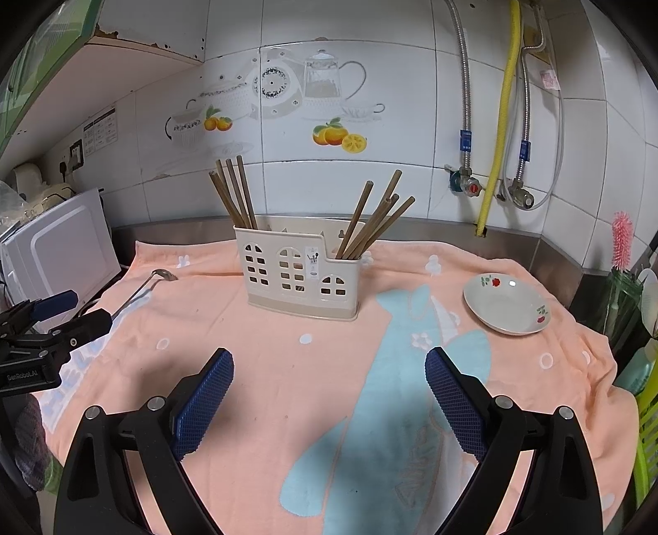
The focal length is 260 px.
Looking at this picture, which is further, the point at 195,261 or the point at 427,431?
the point at 195,261

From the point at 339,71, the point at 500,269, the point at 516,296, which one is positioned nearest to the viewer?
the point at 339,71

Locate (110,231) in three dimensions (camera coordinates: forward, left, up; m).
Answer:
(0.489, 0.578, 0.105)

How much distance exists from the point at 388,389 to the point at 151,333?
1.273 ft

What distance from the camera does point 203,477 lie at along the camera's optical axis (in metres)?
0.169

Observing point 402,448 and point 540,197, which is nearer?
point 402,448

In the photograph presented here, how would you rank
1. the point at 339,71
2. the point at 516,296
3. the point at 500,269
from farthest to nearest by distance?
the point at 500,269, the point at 516,296, the point at 339,71

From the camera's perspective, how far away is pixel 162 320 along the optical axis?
37.5 cm

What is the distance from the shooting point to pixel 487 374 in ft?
0.923

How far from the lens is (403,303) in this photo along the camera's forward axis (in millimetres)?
436

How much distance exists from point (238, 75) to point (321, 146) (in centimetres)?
23.0

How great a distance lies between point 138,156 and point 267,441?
64.8cm

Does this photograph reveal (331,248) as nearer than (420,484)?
No

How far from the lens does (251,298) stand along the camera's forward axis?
427 mm

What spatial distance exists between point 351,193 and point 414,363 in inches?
12.90

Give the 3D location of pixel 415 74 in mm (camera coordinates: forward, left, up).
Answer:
(351, -158, 360)

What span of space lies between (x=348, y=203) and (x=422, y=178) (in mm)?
156

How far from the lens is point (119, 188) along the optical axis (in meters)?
0.486

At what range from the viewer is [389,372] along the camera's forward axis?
30.5 cm

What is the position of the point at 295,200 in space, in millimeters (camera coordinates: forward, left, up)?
(495, 67, 134)

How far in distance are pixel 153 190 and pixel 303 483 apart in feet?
2.117

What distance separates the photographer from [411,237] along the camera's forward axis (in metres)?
0.486

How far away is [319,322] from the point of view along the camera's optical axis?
39.4 cm
